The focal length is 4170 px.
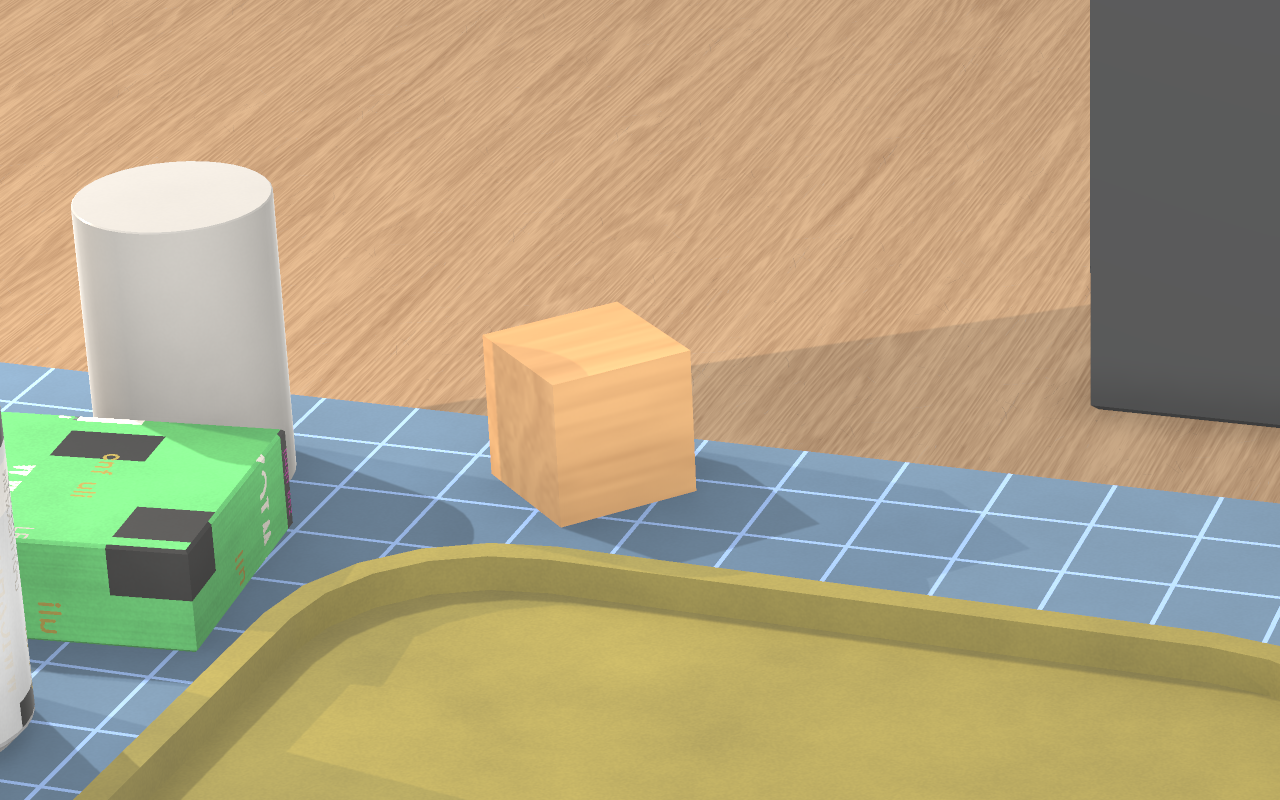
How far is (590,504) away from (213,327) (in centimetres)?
10.5

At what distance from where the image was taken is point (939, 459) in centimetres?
256.6

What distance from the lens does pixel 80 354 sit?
278.1 cm

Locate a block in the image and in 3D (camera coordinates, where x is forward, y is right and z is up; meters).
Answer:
(590,413), at (1.048, -0.012, -0.003)

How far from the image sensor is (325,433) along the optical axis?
111.6 cm

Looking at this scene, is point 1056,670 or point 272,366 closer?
point 1056,670

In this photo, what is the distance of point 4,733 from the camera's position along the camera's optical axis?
95.2cm

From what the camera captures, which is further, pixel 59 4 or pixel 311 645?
pixel 59 4

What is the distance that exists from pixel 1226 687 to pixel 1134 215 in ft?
5.326

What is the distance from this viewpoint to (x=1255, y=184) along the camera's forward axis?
8.279 ft

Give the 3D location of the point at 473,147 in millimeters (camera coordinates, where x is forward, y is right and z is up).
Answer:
(3114, -124, 188)

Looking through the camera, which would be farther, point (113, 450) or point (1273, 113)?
point (1273, 113)

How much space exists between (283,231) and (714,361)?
0.404m

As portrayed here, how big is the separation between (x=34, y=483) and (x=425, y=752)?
0.145 meters

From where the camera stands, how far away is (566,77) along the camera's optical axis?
3.249 m

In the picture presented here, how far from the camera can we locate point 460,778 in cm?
93.2

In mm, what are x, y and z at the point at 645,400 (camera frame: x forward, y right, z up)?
(1055, 1, 0)

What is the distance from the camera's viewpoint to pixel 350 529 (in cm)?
106.1
